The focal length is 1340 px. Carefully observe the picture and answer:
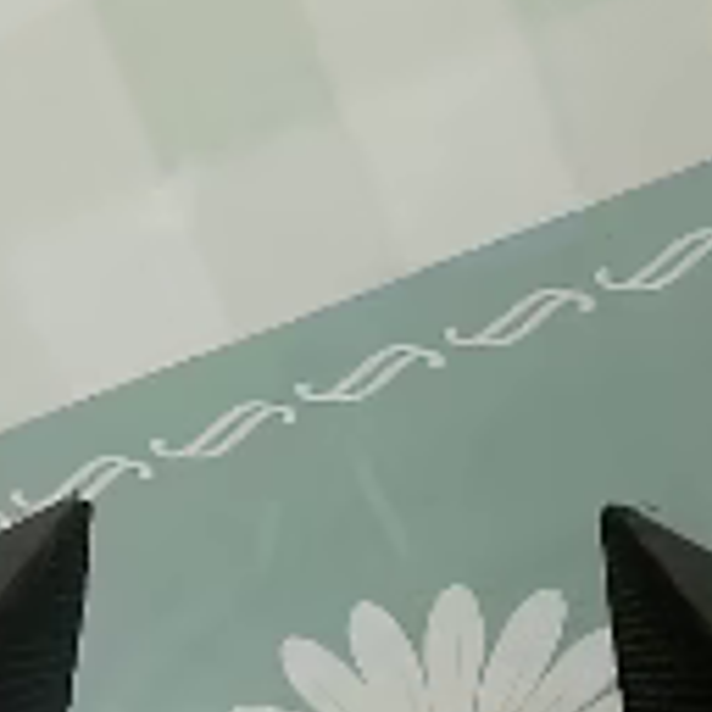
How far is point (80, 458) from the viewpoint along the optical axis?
0.984 ft

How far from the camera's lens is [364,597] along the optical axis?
1.031ft

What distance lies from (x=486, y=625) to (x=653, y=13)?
145mm

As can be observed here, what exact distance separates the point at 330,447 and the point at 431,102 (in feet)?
0.26

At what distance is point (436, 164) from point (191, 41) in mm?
56

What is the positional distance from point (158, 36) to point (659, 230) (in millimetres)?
113

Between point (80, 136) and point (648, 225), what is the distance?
121 millimetres

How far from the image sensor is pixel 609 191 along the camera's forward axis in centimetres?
28.4

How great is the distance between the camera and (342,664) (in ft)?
1.05

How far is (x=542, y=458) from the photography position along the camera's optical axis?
304 mm

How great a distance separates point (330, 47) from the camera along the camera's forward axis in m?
0.27

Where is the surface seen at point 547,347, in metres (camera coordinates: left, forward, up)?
(-0.042, 0.295, 0.002)

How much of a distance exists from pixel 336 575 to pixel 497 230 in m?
0.09

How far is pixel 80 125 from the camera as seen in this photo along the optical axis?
10.83 inches

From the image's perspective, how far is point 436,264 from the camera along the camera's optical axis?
288 millimetres

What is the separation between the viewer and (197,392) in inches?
11.65

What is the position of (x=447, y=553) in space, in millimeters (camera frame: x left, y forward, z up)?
(-21, 311, -46)

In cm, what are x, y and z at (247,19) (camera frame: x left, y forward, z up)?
(2.2, 26.9, 6.8)
